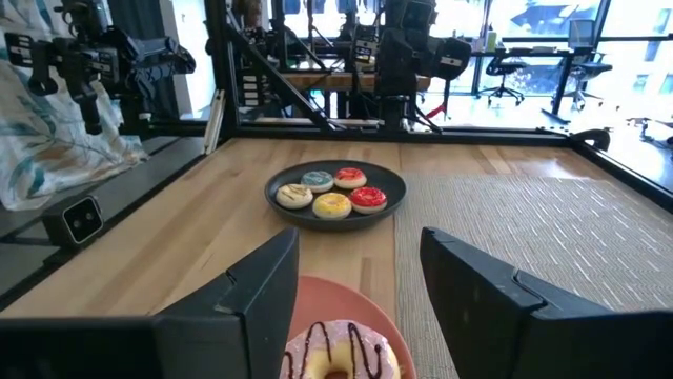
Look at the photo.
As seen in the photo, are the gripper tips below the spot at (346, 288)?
no
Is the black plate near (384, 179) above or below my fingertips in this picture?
above
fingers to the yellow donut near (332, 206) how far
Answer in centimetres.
32.0 centimetres
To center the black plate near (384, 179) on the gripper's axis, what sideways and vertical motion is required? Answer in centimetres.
right 6.4 centimetres / down 11.1 centimetres
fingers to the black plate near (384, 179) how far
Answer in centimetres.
40.9 centimetres
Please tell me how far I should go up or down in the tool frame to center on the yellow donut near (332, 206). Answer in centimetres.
down 11.6 centimetres
